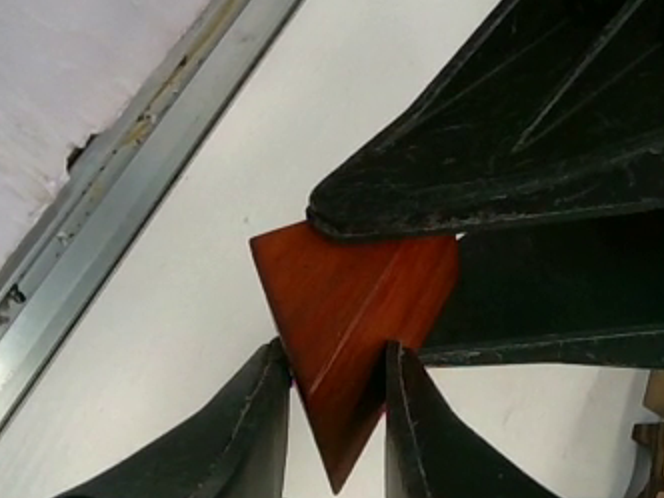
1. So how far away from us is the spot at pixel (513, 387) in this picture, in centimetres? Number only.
42.0
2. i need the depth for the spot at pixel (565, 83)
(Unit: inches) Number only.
5.6
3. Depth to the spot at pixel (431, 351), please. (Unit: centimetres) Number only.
16.2
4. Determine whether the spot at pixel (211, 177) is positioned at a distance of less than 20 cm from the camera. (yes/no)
No.
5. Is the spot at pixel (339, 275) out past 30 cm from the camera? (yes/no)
No.
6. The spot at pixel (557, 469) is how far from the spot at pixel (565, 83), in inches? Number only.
12.8
